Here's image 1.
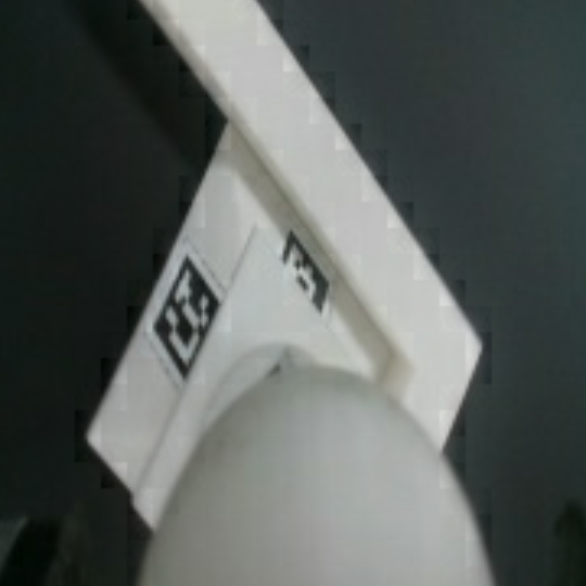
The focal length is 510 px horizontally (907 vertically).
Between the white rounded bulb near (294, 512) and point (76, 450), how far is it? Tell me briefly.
0.147 meters
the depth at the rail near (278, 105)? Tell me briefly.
That's 0.181 meters.
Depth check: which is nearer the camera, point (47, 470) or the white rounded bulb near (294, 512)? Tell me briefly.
I'd say the white rounded bulb near (294, 512).
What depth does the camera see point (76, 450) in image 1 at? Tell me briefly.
0.198 meters.
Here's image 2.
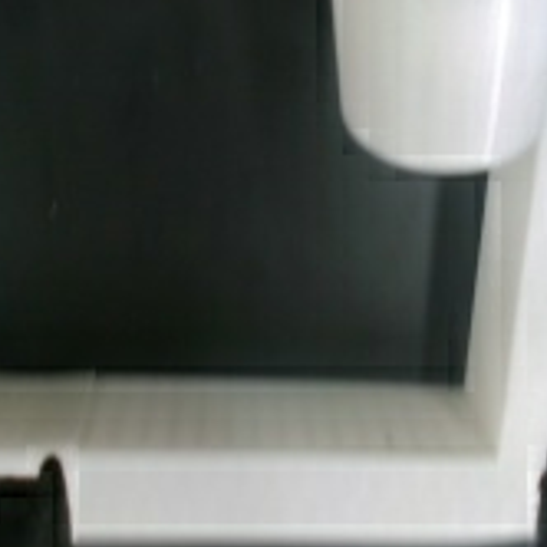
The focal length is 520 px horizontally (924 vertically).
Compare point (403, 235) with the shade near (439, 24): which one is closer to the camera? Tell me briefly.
The shade near (439, 24) is closer.
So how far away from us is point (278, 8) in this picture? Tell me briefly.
It's about 0.181 meters away.
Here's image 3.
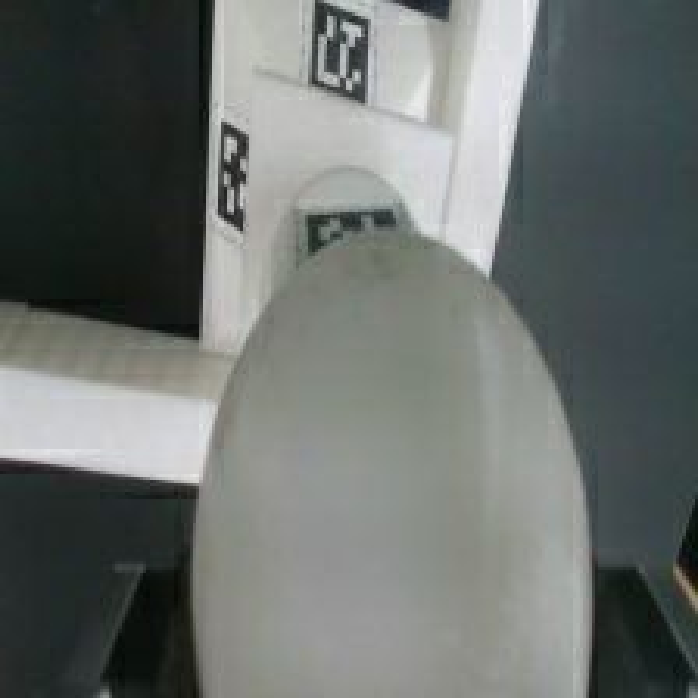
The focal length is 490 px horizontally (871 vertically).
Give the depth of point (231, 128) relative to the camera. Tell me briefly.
Estimated at 0.174 meters.
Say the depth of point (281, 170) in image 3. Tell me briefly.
Maybe 0.132 meters.
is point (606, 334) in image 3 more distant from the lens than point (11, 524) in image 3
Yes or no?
Yes.
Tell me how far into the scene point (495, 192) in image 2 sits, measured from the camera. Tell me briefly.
The depth is 0.194 meters.
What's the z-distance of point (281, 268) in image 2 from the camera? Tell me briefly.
The depth is 0.201 meters.
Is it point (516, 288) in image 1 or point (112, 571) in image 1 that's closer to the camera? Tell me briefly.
Should be point (112, 571) in image 1.
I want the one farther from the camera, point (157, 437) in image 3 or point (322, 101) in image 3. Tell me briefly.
That's point (157, 437) in image 3.
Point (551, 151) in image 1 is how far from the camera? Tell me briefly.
Estimated at 0.239 meters.
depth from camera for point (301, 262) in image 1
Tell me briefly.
Around 0.200 meters.
